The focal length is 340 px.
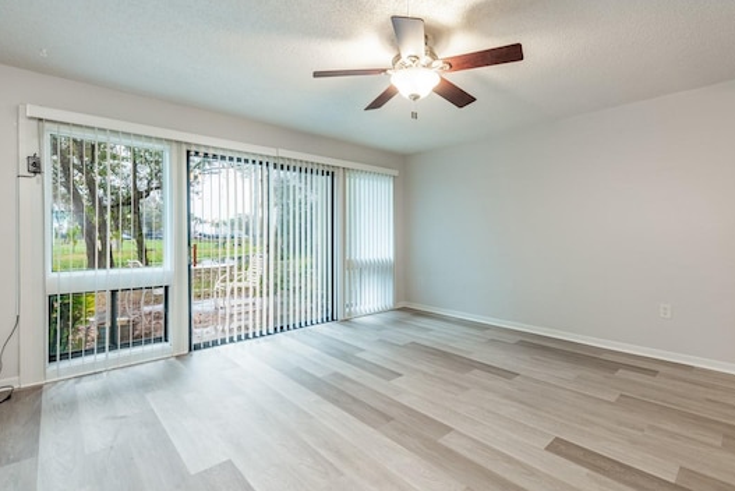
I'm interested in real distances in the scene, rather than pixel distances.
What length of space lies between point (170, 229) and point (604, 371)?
4201mm

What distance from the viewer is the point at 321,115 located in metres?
3.67

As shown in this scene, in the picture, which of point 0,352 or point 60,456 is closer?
point 60,456

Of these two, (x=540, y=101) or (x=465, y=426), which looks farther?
(x=540, y=101)

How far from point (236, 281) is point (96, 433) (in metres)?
1.82

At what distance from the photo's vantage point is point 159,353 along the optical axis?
11.2ft

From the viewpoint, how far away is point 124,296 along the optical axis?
323 centimetres

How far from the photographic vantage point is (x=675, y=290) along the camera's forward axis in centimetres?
306

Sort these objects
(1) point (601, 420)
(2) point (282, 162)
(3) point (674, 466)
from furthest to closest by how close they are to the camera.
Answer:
(2) point (282, 162) > (1) point (601, 420) > (3) point (674, 466)

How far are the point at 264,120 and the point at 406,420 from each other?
335 cm

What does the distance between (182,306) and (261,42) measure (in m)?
2.57

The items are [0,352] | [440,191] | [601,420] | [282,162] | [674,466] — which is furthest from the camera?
[440,191]

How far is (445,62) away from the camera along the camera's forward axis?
6.44 feet

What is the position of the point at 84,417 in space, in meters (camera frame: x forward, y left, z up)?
(2.39, 1.82, -1.11)

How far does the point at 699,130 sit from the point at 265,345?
15.3 ft

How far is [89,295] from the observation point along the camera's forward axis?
308cm

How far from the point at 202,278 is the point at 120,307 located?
27.7 inches

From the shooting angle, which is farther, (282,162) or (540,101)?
(282,162)

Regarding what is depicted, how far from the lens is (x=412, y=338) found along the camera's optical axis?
3955 mm

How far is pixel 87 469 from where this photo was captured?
1879 mm

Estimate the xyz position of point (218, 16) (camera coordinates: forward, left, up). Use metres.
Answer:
(2.06, 0.89, 1.38)

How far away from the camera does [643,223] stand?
127 inches

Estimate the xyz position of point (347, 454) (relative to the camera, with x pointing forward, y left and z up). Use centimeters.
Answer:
(194, 10, -113)
